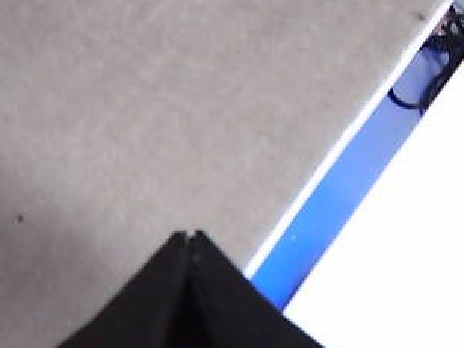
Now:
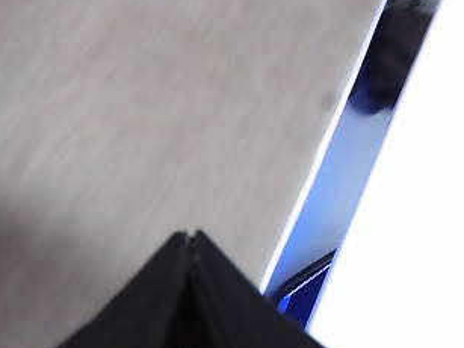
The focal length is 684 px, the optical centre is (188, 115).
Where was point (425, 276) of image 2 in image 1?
out of view
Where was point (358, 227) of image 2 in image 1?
[427, 123]
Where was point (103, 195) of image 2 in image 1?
[205, 54]
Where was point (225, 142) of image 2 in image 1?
[320, 33]
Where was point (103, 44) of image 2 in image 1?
out of view
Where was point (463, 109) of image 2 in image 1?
out of view
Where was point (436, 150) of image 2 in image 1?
out of view
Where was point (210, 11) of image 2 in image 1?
out of view
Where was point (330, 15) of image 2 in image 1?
out of view
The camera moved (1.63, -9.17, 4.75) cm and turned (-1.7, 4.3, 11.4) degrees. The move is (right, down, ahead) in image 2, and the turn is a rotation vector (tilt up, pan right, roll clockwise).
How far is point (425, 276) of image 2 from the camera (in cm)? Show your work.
In image 1: out of view, so can't triangulate
Depth by eye: about 35.1 cm
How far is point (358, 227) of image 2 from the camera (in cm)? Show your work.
In image 1: (427, 123)
Lens distortion: small
Without the rotation = (427, 123) rotated by (1.7, -4.3, -11.4) degrees = (366, 62)
Parallax in y = 62 - 227 = -165 px
Pixels from centre = 62 - 115 = -53 px
Depth = (focal length * move down - pixels from centre * move ahead) / parallax = (684 * (-9.17) - (-53) * 4.75) / (-165) = (-6272.28 - (-251.75)) / (-165) = -6020.53 / (-165) = 36.5 cm
